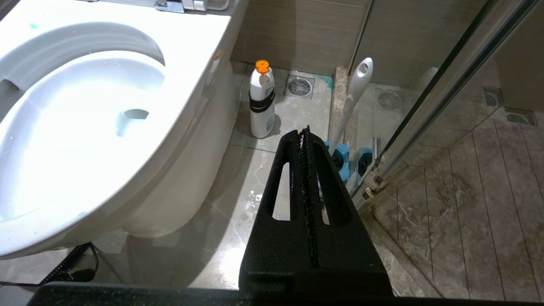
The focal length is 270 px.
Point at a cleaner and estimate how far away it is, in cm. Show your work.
Pixel: (261, 102)
Endpoints: (249, 99), (274, 99)
Apparent span = 274 - 249 = 25 px
True span ~ 6.8 cm
Depth = focal length * true span / apparent span = 270 * 6.8 / 25 = 73.4 cm
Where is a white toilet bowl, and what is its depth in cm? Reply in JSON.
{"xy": [80, 123], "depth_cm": 55.7}
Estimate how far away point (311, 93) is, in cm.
95.4
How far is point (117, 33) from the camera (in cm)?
52.2
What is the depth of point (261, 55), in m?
0.969
